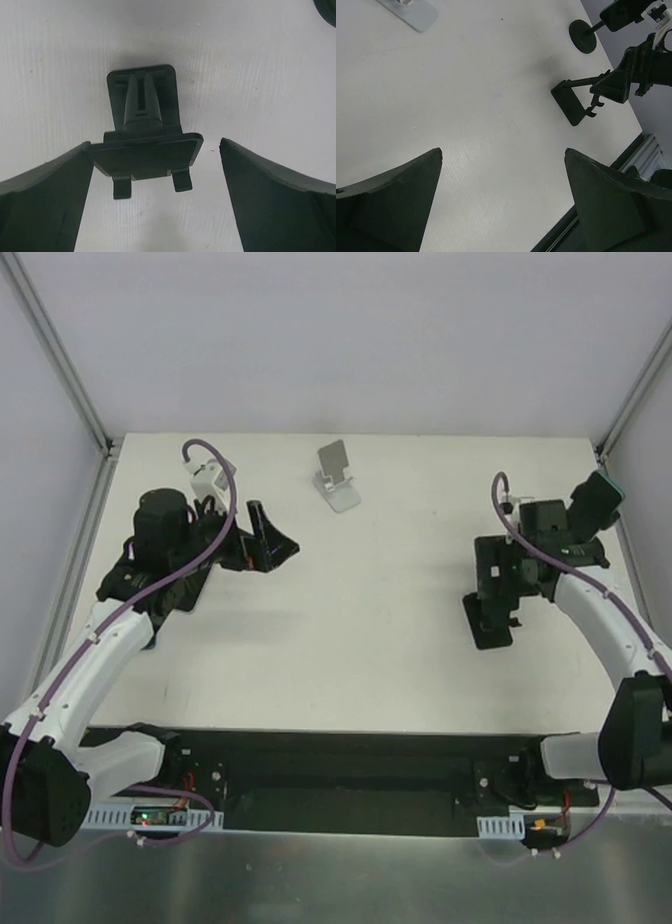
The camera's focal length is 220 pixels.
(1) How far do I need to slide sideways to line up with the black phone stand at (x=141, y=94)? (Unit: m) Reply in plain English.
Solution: For the fingers to line up with the black phone stand at (x=141, y=94), the hand should shift 0.012 metres left.
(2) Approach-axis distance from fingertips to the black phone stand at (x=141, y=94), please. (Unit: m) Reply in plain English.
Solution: In the pointing direction, the distance still to close between the jaws and the black phone stand at (x=141, y=94) is 0.040 metres.
